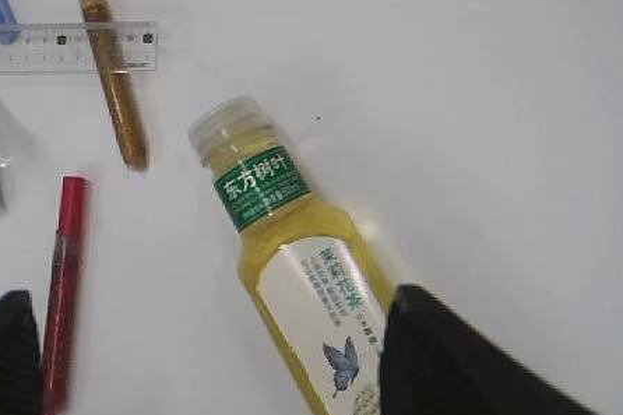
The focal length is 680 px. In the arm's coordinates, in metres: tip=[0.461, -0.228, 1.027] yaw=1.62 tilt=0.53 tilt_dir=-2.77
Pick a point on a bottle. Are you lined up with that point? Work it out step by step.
Bottle: at (320, 291)
Spot straight below the gripper: (275, 251)
Error right in the image ≈ 0.020 m
Error up in the image ≈ -0.017 m
Image right, in the arm's axes = (cos(yaw), sin(yaw)) = (cos(1.62), sin(1.62)) = (-0.049, 0.999)
Image up, in the arm's axes = (-sin(yaw), cos(yaw)) = (-0.999, -0.049)
Move = error right × image right + error up × image up = 0.020 × (-0.049, 0.999) + (-0.017) × (-0.999, -0.049) = (0.016, 0.021) m
Goal = tip + move = (0.461, -0.228) + (0.016, 0.021) = (0.477, -0.207) m
Distance to move = √(0.016² + 0.021²) = 0.026 m
Lined up (within 0.02 m)? 0.026 ≥ 0.02, so no
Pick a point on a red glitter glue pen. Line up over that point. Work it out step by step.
Red glitter glue pen: at (66, 259)
Spot straight below the gripper: (275, 251)
Error right in the image ≈ -0.116 m
Error up in the image ≈ -0.007 m
Image right, in the arm's axes = (cos(yaw), sin(yaw)) = (cos(1.62), sin(1.62)) = (-0.049, 0.999)
Image up, in the arm's axes = (-sin(yaw), cos(yaw)) = (-0.999, -0.049)
Move = error right × image right + error up × image up = -0.116 × (-0.049, 0.999) + (-0.007) × (-0.999, -0.049) = (0.013, -0.116) m
Goal = tip + move = (0.461, -0.228) + (0.013, -0.116) = (0.474, -0.344) m
Distance to move = √(0.013² + (-0.116)²) = 0.117 m
Lined up before the move (within 0.02 m)? 0.117 ≥ 0.02, so no
